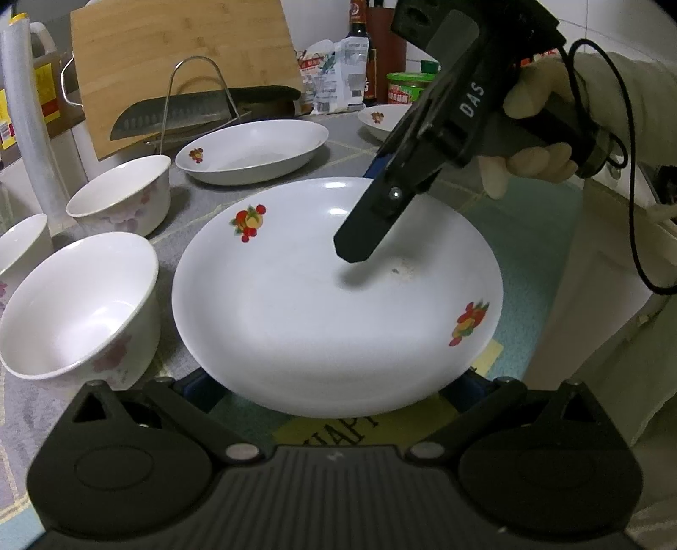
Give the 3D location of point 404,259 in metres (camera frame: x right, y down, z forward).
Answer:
(0.041, -0.014, 0.191)

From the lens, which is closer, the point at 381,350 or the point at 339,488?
the point at 339,488

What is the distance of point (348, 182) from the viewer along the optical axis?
211 millimetres

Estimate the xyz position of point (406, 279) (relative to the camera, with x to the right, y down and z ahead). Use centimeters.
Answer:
(4.0, -0.2, 18.3)

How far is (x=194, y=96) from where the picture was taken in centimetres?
35.6

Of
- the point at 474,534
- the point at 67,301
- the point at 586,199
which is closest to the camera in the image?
the point at 474,534

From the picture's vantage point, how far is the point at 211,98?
37.2cm

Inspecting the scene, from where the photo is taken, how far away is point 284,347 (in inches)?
6.07

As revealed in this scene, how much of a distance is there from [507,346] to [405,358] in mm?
68

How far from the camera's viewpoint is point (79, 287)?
16.6cm

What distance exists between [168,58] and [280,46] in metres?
0.193

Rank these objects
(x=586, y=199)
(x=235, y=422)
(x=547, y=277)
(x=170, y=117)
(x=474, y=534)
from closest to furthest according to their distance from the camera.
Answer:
(x=474, y=534) < (x=235, y=422) < (x=547, y=277) < (x=586, y=199) < (x=170, y=117)

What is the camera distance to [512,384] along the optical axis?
86 mm

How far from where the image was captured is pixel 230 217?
0.192 m

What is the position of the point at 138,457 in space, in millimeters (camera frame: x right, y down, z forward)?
(-43, 38, 51)

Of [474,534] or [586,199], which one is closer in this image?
[474,534]

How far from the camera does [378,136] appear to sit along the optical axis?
1.244 feet

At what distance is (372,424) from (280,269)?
107 mm

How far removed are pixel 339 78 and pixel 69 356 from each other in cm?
57.5

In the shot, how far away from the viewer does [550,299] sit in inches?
7.35

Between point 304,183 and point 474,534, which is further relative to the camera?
point 304,183

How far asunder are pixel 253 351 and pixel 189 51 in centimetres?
45.2

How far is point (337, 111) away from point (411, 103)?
0.459 feet
